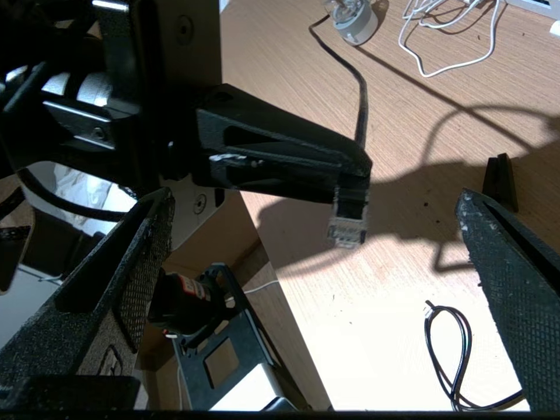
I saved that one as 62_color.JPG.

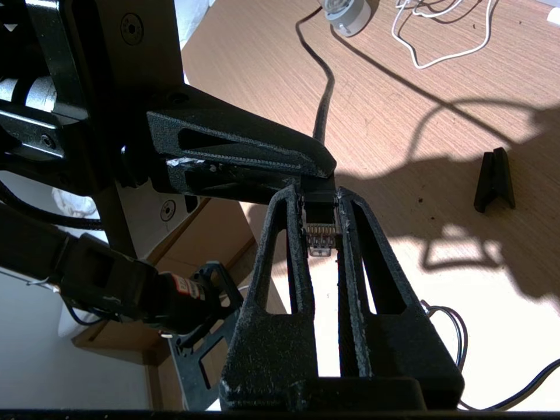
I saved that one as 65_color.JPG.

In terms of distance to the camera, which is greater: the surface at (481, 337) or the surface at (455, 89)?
The surface at (455, 89)
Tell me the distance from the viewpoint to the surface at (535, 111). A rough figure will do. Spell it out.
Thirty-five centimetres
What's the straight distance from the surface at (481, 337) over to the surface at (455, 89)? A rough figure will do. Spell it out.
Twenty-six centimetres
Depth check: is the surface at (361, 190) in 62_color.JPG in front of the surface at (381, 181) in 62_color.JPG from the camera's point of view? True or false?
True
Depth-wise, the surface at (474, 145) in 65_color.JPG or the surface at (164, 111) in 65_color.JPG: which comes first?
The surface at (164, 111) in 65_color.JPG
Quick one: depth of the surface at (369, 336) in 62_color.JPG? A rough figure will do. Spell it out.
Forty-one centimetres
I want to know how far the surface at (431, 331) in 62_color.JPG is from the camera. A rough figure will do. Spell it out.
Thirty-six centimetres
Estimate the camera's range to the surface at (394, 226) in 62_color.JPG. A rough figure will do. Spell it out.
Forty-four centimetres
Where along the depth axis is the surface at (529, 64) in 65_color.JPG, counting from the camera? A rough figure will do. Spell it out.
Thirty-seven centimetres
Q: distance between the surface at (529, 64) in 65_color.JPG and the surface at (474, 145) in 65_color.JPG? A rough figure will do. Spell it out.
Nine centimetres
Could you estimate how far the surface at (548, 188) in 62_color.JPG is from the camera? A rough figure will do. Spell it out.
Thirty-four centimetres
